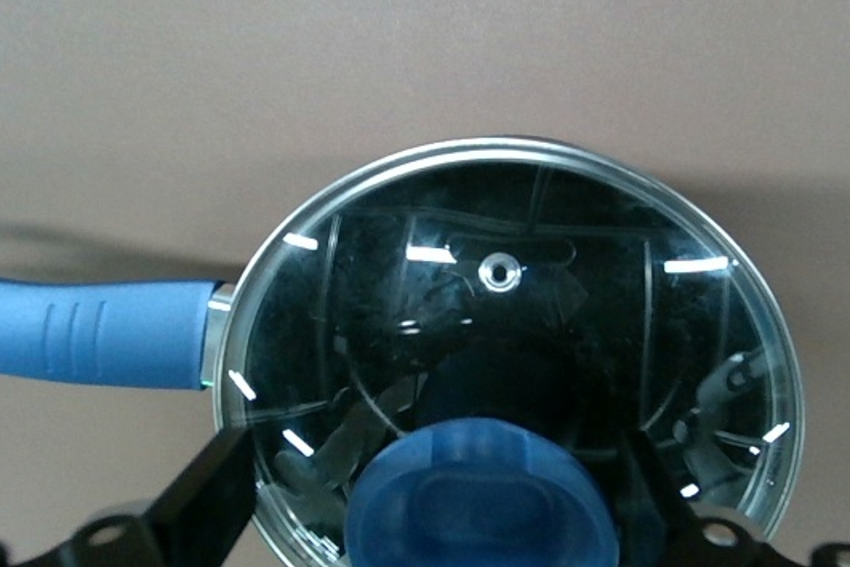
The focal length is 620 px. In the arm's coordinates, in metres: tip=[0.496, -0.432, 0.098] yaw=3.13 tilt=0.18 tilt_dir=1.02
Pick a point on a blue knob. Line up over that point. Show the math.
Blue knob: pixel (482, 511)
Going straight down, the gripper lands at: (438, 441)
Error right in the image: about 0.014 m
Error up in the image: about -0.001 m
Image right, in the arm's axes = (cos(yaw), sin(yaw)) = (cos(3.13), sin(3.13)) = (-1.000, 0.012)
Image up, in the arm's axes = (-sin(yaw), cos(yaw)) = (-0.012, -1.000)
Move = error right * image right + error up * image up = 0.014 * (-1.000, 0.012) + (-0.001) * (-0.012, -1.000) = (-0.014, 0.001) m
Goal = tip + move = (0.496, -0.432) + (-0.014, 0.001) = (0.482, -0.431) m
Distance to move = sqrt((-0.014)^2 + 0.001^2) = 0.014 m
Lined up already (within 0.02 m)? 0.014 < 0.02, so yes
